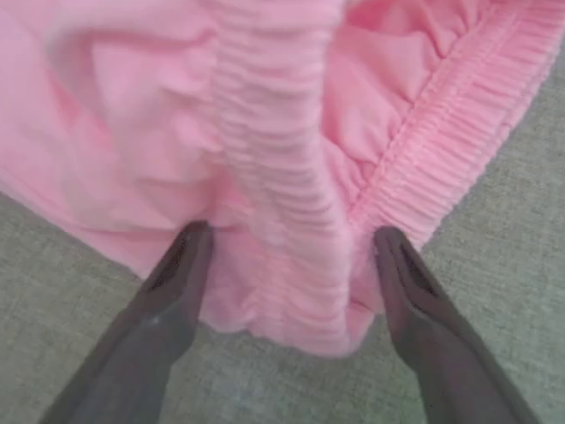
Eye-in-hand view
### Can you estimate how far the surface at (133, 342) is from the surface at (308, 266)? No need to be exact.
Straight line: 38 millimetres.

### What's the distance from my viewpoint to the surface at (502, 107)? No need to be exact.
114 millimetres.

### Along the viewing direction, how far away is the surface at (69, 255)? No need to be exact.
Roughly 114 millimetres.

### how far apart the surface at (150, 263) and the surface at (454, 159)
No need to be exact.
Estimated: 84 millimetres.

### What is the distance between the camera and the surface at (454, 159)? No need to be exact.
The surface at (454, 159) sits about 112 millimetres away.

